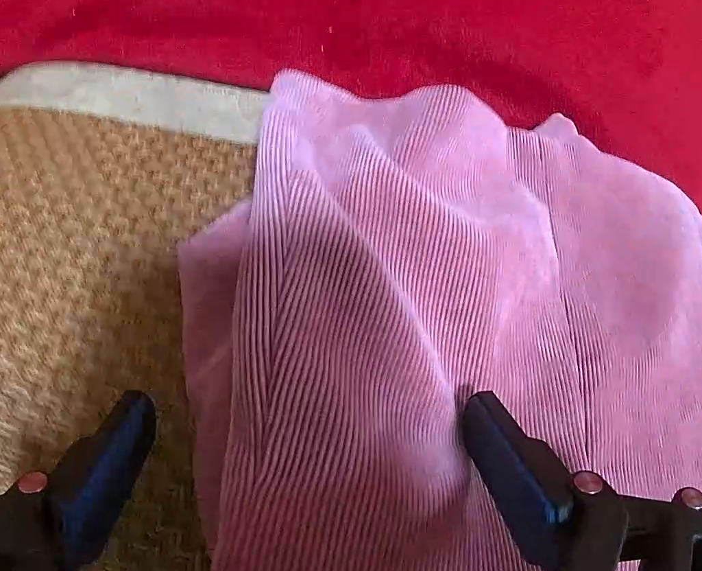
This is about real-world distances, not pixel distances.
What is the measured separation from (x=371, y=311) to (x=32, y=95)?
0.740ft

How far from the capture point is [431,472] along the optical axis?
10.4 centimetres

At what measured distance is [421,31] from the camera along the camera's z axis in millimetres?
240

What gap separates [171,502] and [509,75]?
12.06 inches

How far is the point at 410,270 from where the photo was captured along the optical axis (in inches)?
5.26

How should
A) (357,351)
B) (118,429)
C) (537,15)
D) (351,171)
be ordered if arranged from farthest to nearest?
(537,15)
(351,171)
(357,351)
(118,429)

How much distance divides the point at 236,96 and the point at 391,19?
0.377ft

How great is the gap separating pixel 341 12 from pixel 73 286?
22.6cm

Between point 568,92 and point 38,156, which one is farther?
point 568,92

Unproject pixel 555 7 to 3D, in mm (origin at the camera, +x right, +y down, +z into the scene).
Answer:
(158, -201, 235)

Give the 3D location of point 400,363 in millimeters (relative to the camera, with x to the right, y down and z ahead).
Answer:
(14, 21, 112)

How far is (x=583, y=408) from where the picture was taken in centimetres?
13.3

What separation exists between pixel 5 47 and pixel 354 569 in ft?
1.188

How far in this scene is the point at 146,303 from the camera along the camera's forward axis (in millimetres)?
138

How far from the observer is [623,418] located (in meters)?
0.133

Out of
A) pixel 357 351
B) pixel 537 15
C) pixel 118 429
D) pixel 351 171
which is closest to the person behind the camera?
pixel 118 429

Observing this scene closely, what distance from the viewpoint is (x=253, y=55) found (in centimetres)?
23.6

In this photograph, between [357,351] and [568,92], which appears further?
[568,92]

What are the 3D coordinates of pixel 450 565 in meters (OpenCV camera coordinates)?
(0.029, 0.075, 0.094)

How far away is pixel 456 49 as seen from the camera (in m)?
0.246

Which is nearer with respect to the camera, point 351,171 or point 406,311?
point 406,311

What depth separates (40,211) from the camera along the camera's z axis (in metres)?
0.138

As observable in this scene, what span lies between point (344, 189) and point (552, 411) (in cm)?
10.7
